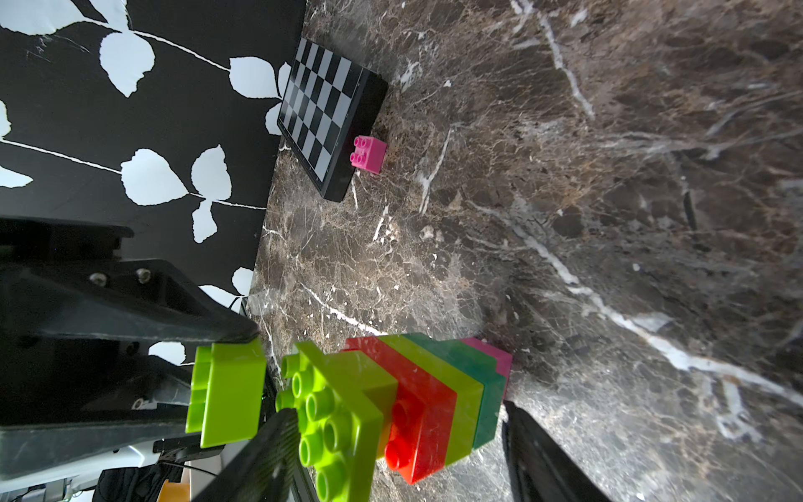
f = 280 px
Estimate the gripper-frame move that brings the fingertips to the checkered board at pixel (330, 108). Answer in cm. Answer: left: 8.9 cm, up: 8.8 cm, forward: 33.2 cm
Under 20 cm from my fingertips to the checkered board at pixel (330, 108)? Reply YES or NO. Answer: NO
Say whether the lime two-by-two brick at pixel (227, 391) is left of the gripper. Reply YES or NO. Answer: YES
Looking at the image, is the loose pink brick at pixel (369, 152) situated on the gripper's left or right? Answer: left
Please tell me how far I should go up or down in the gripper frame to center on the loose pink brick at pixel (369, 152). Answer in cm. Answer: up: 4.8 cm
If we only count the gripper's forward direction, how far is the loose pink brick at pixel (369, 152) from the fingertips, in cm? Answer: approx. 24.9 cm
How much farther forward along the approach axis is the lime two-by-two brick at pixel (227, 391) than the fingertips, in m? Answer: approx. 0.013 m
